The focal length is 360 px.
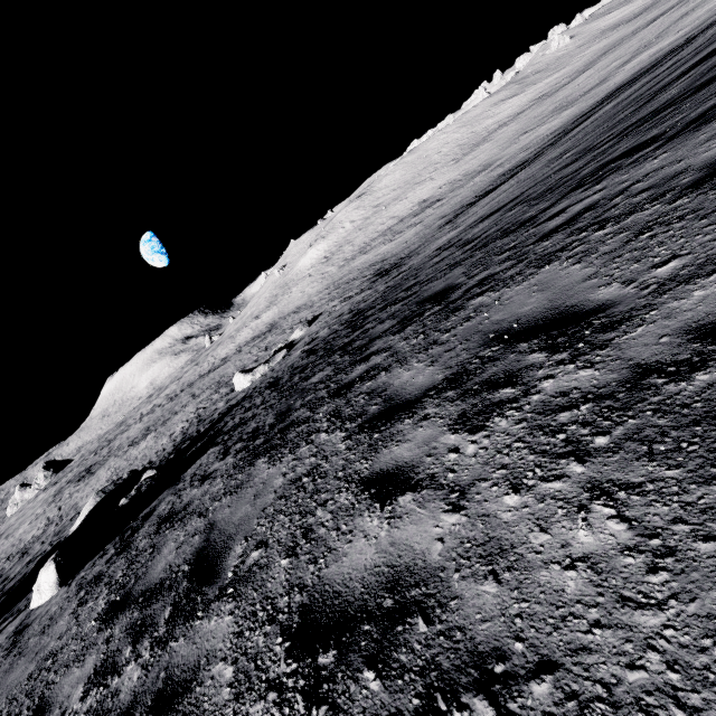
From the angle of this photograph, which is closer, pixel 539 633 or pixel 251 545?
pixel 539 633

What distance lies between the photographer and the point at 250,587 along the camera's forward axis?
2.85 meters

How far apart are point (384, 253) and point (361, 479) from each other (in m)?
37.3

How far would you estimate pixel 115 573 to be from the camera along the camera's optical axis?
5809 mm

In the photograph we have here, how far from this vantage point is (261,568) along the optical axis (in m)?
2.97

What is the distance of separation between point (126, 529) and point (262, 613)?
817 cm

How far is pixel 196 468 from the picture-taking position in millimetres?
9328

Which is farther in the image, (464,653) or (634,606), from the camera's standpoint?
(464,653)

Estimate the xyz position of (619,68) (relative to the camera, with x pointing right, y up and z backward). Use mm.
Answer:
(25243, 27945, -34594)

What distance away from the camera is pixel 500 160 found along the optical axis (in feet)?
123

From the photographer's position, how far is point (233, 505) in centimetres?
475

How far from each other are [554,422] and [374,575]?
140 cm

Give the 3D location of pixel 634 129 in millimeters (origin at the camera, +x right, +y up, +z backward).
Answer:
(6115, 5053, -7906)

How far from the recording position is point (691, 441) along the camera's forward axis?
60.0 inches

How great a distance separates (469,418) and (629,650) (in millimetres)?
1705

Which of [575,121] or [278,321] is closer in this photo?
[575,121]

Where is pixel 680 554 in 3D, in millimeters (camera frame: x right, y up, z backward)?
(1116, -679, -1238)

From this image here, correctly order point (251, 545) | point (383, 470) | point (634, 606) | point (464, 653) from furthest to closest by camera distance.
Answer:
point (251, 545)
point (383, 470)
point (464, 653)
point (634, 606)

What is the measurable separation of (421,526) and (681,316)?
2.03 meters

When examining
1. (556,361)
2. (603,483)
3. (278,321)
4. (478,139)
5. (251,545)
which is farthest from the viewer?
(478,139)

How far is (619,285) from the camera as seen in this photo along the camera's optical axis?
2912mm

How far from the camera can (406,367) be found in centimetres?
473

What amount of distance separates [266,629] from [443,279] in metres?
7.40
